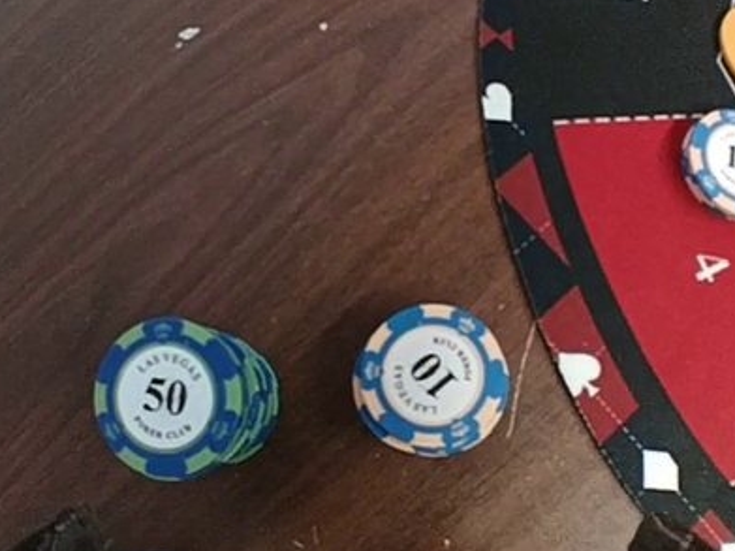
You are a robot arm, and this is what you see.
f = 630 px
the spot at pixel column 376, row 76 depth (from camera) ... 220 millimeters
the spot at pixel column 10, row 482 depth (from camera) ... 194 millimeters
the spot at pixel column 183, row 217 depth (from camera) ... 213 millimeters
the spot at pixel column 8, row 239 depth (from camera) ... 217 millimeters
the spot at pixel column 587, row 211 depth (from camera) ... 198 millimeters
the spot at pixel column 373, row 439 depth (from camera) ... 189 millimeters
